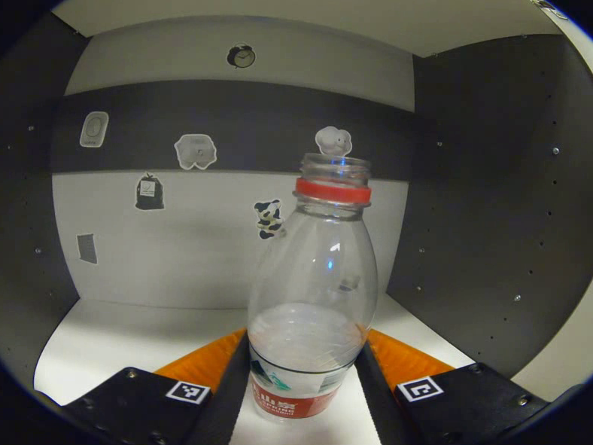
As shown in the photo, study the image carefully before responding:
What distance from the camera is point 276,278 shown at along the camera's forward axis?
9.2 centimetres

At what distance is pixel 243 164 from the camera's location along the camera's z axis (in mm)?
249

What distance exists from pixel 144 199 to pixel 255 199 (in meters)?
0.129

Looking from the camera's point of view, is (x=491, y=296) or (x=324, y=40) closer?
(x=491, y=296)

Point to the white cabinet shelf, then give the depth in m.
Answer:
(123, 345), 0.185 m

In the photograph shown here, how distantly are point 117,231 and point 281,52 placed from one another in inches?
12.13

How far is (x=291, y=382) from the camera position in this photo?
92mm

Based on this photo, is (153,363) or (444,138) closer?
(153,363)

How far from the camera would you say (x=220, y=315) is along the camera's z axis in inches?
11.31

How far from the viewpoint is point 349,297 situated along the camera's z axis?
88 mm

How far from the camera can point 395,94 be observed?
0.875 feet

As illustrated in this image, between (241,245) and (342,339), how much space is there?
21.0 centimetres

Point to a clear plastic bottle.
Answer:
(311, 277)

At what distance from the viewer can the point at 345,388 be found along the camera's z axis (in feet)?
0.590

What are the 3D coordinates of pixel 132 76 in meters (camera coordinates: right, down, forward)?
(-0.190, -0.185, 0.175)

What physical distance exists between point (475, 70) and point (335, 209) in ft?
0.921

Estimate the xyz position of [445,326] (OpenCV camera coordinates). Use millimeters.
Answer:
(190, 155, 241)

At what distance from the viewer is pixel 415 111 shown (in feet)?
0.915
